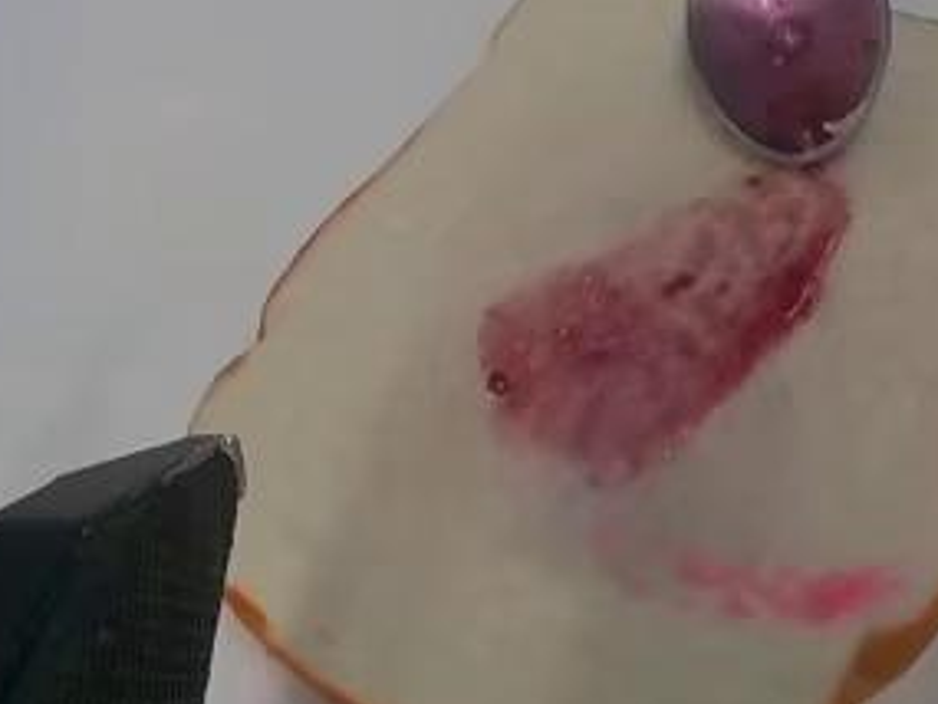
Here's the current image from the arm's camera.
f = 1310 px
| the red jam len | 5.0cm |
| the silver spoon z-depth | 17.9cm |
